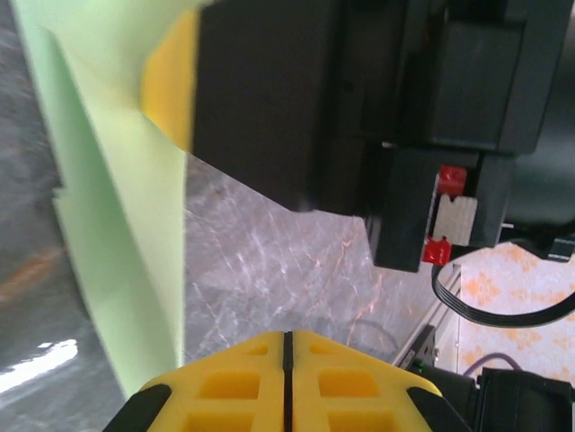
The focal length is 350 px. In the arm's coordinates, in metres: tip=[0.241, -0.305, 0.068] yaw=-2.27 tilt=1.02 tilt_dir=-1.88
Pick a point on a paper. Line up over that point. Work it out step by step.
Paper: at (122, 171)
Going straight down, the gripper lands at: (154, 304)
Gap right in the picture ≈ -0.009 m
Gap up in the picture ≈ 0.048 m
Picture right, in the arm's axes = (cos(yaw), sin(yaw)) = (cos(-2.27), sin(-2.27)) = (-0.644, -0.765)
Picture up, in the arm's axes = (-sin(yaw), cos(yaw)) = (0.765, -0.644)
Move = gap right × picture right + gap up × picture up = -0.009 × (-0.644, -0.765) + 0.048 × (0.765, -0.644) = (0.043, -0.024) m
Goal = tip + move = (0.241, -0.305) + (0.043, -0.024) = (0.284, -0.329) m
Distance to move = √(0.043² + (-0.024)²) = 0.049 m
Lined up to begin with (within 0.02 m)? 0.049 ≥ 0.02, so no
